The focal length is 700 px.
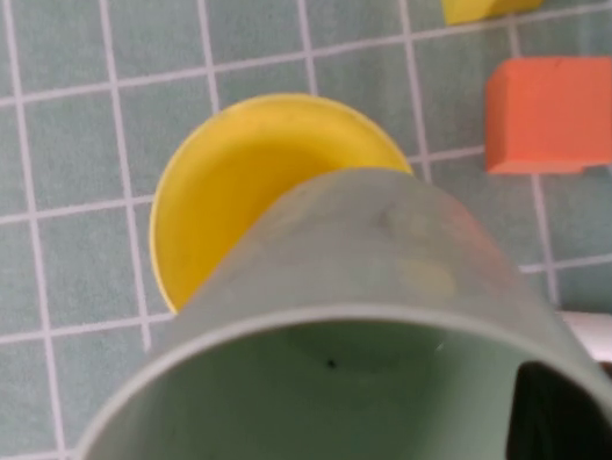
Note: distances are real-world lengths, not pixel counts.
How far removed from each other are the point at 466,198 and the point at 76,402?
177mm

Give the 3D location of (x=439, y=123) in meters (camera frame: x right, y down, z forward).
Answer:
(0.053, -0.043, 0.283)

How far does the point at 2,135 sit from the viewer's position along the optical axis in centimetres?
29.0

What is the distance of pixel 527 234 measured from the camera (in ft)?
0.917

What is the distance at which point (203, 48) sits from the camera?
0.288m

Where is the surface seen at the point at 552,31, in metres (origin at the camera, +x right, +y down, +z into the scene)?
(0.098, -0.079, 0.283)

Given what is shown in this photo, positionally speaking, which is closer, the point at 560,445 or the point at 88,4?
the point at 560,445

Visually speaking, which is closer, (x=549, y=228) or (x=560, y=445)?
(x=560, y=445)

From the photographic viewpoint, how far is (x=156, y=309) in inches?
11.19

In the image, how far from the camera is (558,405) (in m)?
0.097

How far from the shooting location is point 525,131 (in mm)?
249

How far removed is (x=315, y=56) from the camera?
0.286m

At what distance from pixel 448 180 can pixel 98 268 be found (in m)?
0.147

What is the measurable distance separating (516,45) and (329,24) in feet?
0.246

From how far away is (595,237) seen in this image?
279 millimetres

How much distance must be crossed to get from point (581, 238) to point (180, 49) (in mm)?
177

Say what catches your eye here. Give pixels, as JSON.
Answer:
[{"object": "pale green cup", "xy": [330, 387]}]
